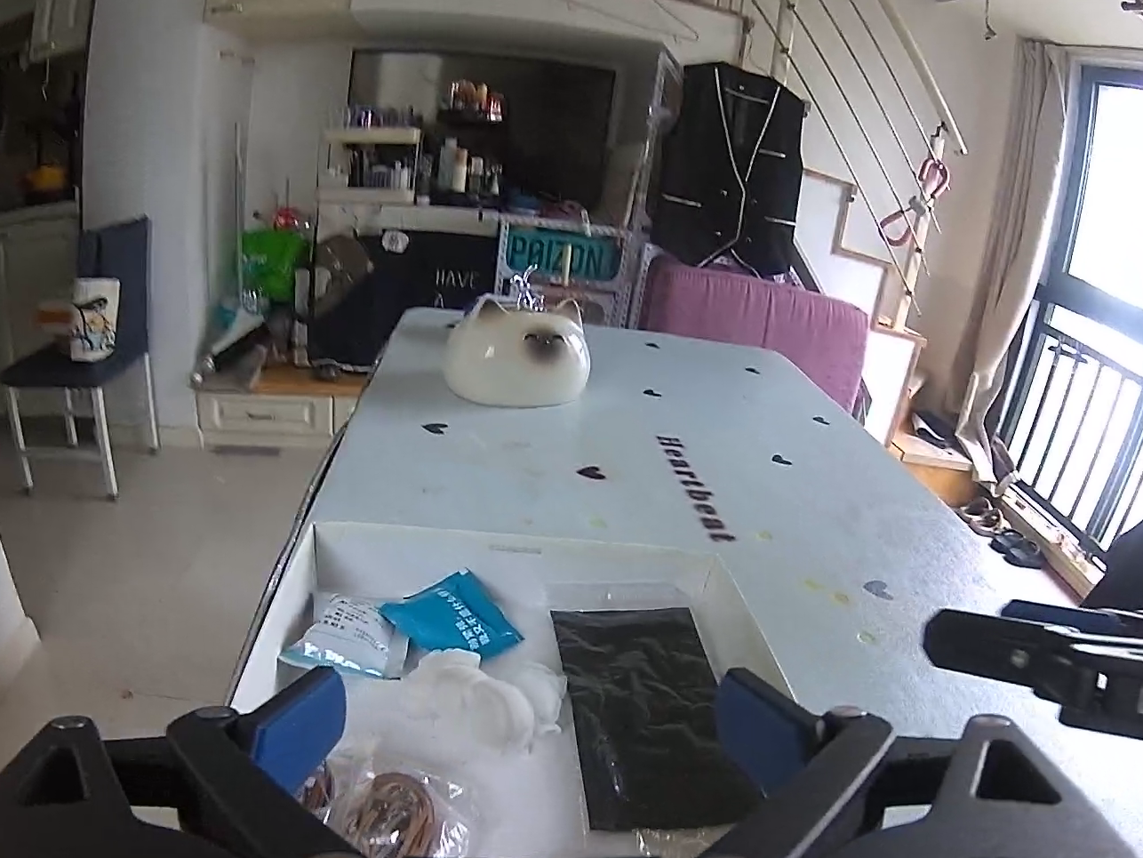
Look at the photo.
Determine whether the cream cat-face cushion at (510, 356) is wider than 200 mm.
No.
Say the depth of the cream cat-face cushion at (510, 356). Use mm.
I'd say 724 mm.
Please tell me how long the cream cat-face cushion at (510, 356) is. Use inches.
Maybe 6.6 in.
